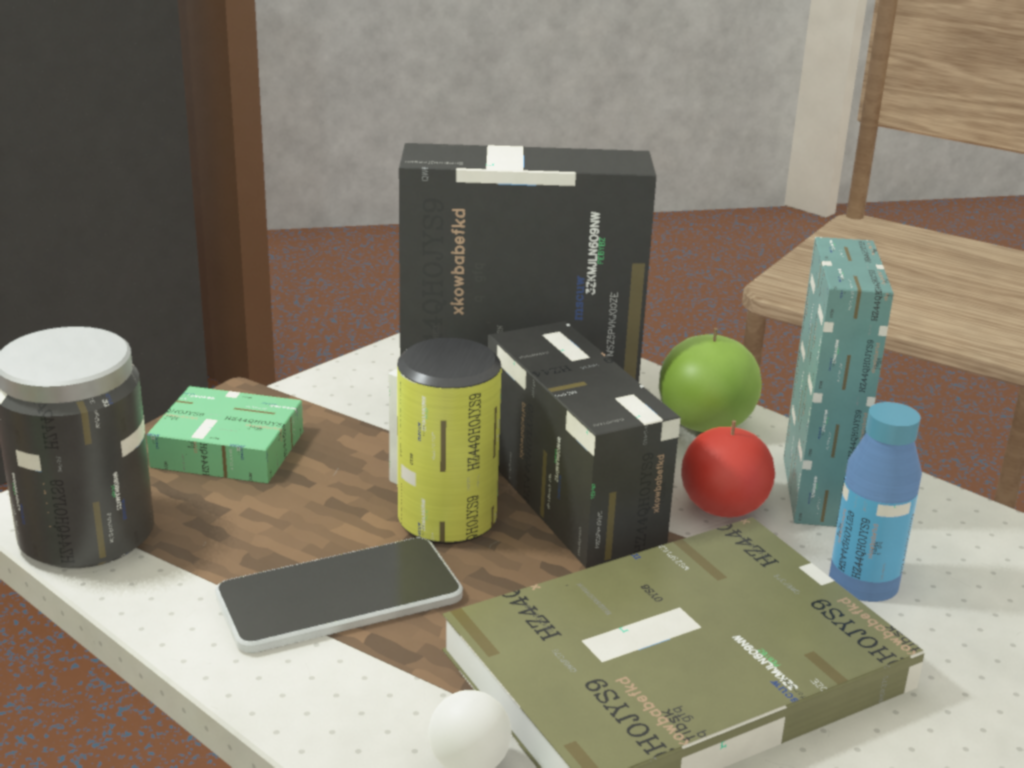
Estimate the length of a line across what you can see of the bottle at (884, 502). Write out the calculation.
Physical size ≈ 4.3 cm
Edges: (842, 495), (914, 508)
Apparent size = √((914 - 842)² + (508 - 495)²) = 73 px
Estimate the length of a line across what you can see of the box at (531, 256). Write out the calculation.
Physical size ≈ 17.8 cm
Edges: (399, 245), (648, 266)
Apparent size = √((648 - 399)² + (266 - 245)²) = 250 px
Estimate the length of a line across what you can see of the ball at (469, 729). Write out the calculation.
Physical size ≈ 4.1 cm
Edges: (429, 729), (510, 729)
Apparent size = 510 - 429 = 81 px
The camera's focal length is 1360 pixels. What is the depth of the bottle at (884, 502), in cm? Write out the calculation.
Depth = focal length × physical size / apparent size = 1360 × 4.3 / 73 = 80.1 cm
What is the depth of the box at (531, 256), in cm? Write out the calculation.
Depth = focal length × physical size / apparent size = 1360 × 17.8 / 250 = 96.8 cm
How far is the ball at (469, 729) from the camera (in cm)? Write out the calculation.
Depth = focal length × physical size / apparent size = 1360 × 4.1 / 81 = 68.8 cm
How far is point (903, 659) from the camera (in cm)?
76.0
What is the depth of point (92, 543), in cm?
84.1
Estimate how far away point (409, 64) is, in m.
3.205
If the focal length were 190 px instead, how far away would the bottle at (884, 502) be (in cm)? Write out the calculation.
Depth = focal length × physical size / apparent size = 190 × 4.3 / 73 = 11.2 cm
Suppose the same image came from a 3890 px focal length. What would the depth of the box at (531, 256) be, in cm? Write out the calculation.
Depth = focal length × physical size / apparent size = 3890 × 17.8 / 250 = 277.0 cm
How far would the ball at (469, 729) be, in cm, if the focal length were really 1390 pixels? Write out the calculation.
Depth = focal length × physical size / apparent size = 1390 × 4.1 / 81 = 70.4 cm
